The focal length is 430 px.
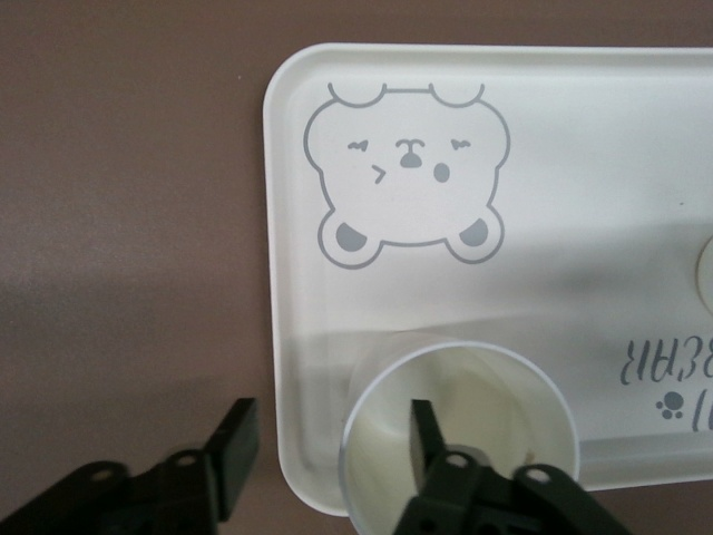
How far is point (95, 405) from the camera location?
0.201 meters

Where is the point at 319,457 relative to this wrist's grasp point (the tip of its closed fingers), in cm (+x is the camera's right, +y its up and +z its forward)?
(-0.9, -2.7, 4.4)

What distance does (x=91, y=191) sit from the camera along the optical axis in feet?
0.654

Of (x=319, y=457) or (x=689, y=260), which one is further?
(x=689, y=260)

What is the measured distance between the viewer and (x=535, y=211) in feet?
0.718

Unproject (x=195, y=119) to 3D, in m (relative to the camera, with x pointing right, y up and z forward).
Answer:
(-0.078, 0.072, 0.204)

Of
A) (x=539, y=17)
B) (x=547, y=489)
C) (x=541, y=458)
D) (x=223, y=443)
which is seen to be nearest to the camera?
(x=547, y=489)

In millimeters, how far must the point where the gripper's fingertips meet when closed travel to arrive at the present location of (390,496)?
30

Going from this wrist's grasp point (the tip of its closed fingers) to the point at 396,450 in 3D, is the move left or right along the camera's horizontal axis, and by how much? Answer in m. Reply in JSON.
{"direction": "right", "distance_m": 0.028}

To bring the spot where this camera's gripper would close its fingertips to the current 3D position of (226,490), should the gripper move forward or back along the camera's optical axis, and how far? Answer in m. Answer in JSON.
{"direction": "back", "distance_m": 0.034}

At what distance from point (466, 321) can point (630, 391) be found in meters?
0.099

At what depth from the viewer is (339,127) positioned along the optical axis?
0.207 meters

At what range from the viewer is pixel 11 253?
19.6cm

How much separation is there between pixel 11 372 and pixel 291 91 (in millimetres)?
183

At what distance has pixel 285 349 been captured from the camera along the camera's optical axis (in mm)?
205

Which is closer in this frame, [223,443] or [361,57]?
[223,443]

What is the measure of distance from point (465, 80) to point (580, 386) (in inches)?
6.59

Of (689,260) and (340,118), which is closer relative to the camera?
(340,118)

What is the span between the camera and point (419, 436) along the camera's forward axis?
13.5 centimetres

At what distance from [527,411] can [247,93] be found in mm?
185

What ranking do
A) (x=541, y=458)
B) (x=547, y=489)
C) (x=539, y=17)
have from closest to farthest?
(x=547, y=489), (x=541, y=458), (x=539, y=17)

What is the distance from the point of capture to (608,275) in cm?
22.4

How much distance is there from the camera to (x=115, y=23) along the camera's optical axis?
0.199 m

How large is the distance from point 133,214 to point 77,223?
0.025 metres

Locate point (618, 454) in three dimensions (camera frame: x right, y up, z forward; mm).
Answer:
(138, -97, 228)

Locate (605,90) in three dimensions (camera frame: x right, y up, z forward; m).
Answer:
(0.127, 0.094, 0.221)

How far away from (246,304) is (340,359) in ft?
0.171
